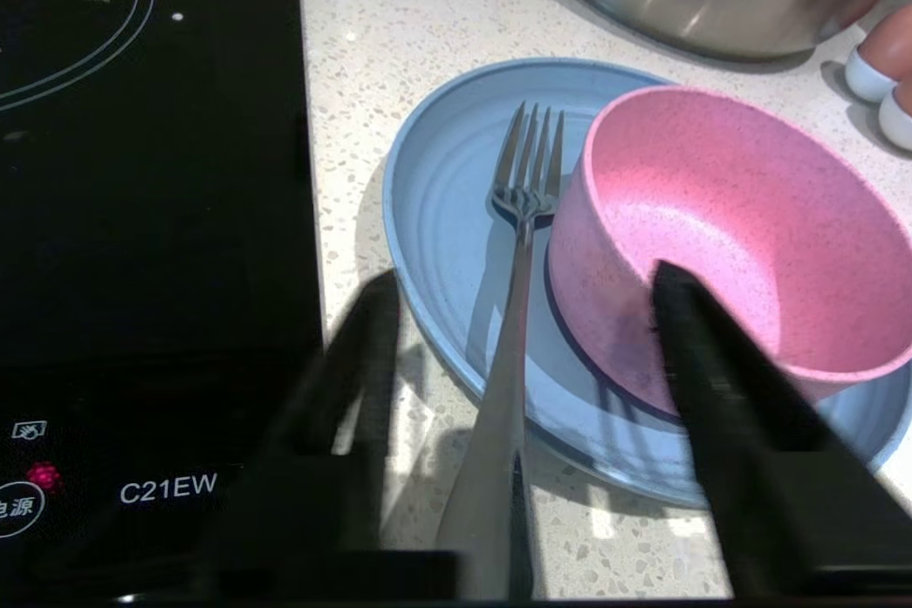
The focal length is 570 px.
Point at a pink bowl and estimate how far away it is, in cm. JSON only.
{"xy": [751, 234], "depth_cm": 24.3}
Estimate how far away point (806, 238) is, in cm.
22.4
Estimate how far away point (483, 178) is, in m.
0.231
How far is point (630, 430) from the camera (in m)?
0.181
